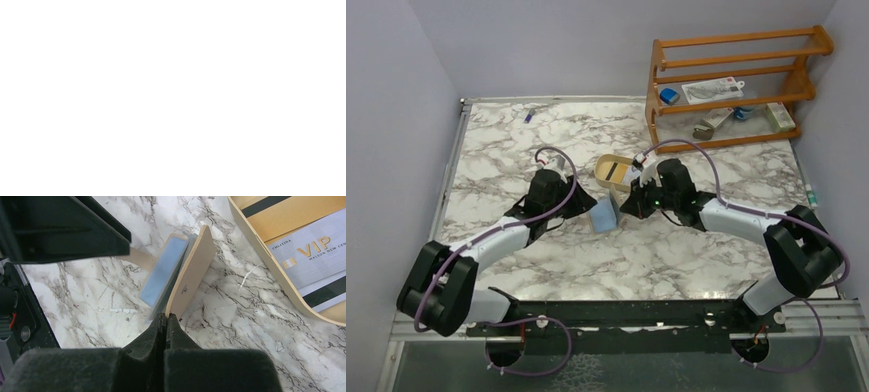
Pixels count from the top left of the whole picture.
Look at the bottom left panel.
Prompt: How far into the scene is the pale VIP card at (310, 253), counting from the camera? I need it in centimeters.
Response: Somewhere near 17.0 cm.

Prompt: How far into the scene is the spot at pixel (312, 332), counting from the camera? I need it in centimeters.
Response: Somewhere near 17.3 cm.

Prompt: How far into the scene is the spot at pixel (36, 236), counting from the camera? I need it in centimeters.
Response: Somewhere near 13.3 cm.

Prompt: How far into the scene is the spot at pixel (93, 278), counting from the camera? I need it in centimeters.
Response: Somewhere near 30.0 cm.

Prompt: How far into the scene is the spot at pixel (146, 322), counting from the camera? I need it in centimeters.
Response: Somewhere near 23.3 cm.

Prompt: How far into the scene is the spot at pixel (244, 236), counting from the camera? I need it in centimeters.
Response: Somewhere near 20.9 cm.

